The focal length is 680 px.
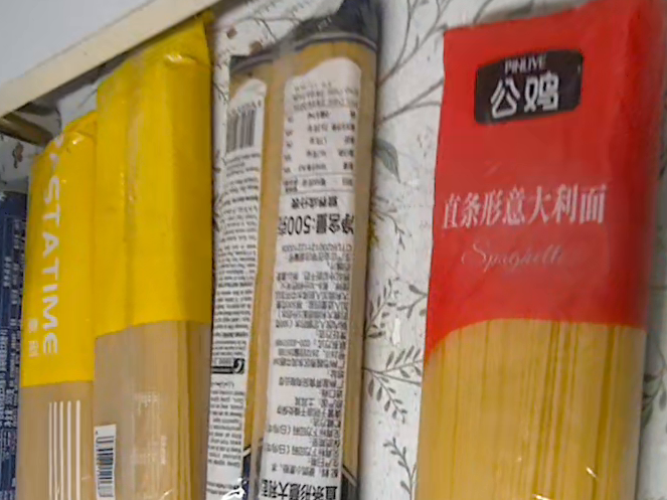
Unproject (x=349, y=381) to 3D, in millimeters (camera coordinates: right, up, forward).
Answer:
(8, -54, 293)

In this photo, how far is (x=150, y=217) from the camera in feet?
1.251

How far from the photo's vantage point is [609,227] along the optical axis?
0.210 meters

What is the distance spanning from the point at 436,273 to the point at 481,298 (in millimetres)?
24

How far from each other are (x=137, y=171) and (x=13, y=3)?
0.109 meters

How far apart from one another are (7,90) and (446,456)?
318mm

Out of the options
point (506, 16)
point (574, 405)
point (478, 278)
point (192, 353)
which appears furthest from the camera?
point (192, 353)

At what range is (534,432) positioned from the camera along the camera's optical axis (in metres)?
0.212

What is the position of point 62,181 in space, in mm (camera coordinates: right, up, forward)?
(-149, 31, 447)

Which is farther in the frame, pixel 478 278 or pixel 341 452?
pixel 341 452

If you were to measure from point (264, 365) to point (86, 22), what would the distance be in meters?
0.174

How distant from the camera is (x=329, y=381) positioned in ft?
0.959

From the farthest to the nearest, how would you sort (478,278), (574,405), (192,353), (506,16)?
1. (192,353)
2. (506,16)
3. (478,278)
4. (574,405)

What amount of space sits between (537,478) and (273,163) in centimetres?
18.1

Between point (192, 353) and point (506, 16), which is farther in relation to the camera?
point (192, 353)

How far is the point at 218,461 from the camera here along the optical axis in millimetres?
318

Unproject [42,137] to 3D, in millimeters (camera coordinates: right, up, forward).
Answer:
(-175, 60, 498)

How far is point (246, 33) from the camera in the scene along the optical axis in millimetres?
397

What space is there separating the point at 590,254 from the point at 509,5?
0.384 ft

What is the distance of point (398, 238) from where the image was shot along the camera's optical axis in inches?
11.96

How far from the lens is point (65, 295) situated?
432mm

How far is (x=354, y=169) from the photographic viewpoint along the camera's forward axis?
12.05 inches
